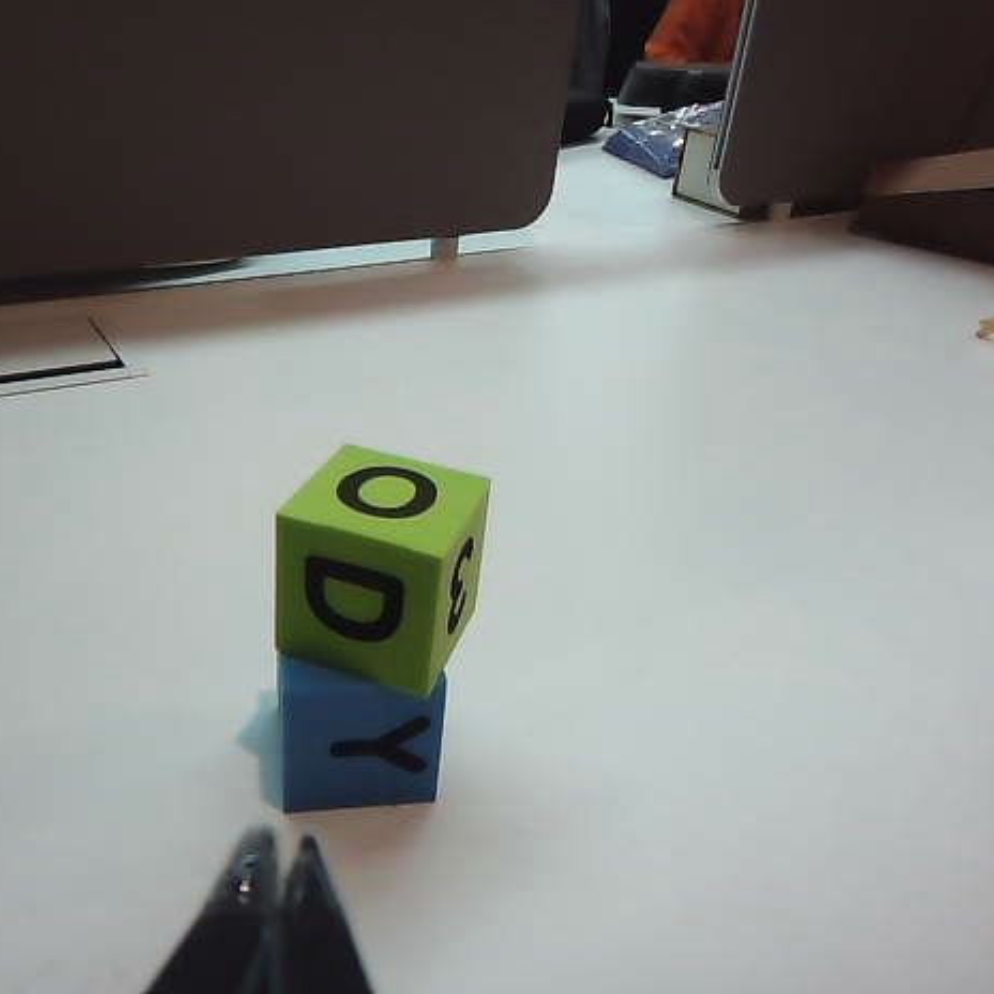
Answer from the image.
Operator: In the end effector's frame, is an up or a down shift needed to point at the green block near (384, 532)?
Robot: down
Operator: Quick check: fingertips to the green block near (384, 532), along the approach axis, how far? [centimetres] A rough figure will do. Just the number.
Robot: 17
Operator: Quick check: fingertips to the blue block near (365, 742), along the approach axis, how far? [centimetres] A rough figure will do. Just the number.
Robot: 16
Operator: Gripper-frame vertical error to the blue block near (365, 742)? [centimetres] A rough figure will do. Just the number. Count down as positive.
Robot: 14
